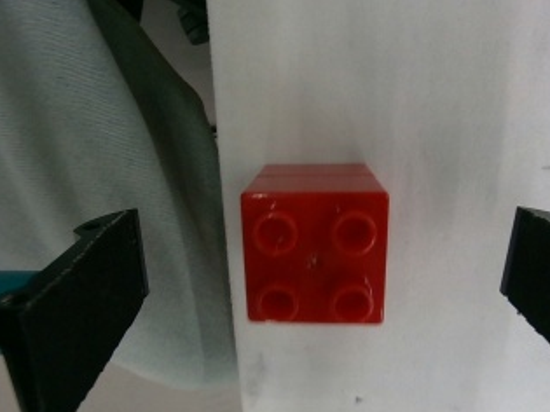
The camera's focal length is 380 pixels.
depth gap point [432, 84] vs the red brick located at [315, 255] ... 1.0 inches.
